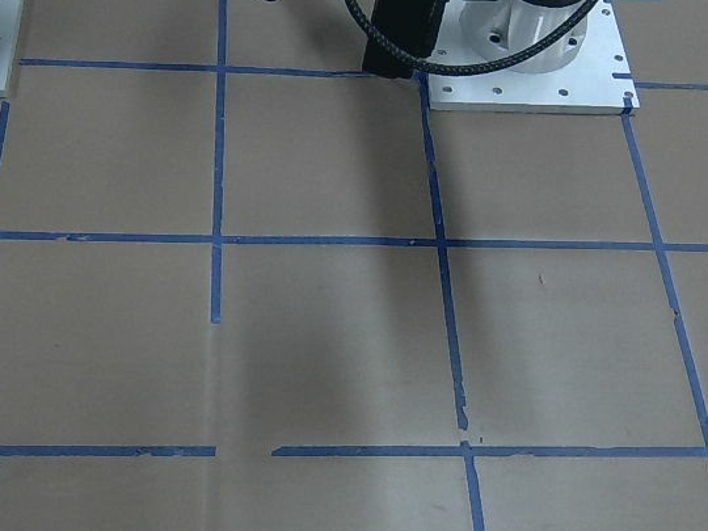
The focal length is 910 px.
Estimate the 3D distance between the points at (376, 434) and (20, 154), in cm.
50.7
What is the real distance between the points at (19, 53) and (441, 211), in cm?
53.6
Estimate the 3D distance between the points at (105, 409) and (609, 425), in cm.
48.5
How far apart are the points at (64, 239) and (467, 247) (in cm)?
43.0
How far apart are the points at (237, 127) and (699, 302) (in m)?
0.535
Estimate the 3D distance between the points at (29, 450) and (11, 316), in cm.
14.5
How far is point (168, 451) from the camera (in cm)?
85.2
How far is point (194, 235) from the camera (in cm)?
97.4
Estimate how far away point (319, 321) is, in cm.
92.7
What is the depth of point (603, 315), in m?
0.946
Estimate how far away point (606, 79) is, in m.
1.092
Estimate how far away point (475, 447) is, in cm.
86.6
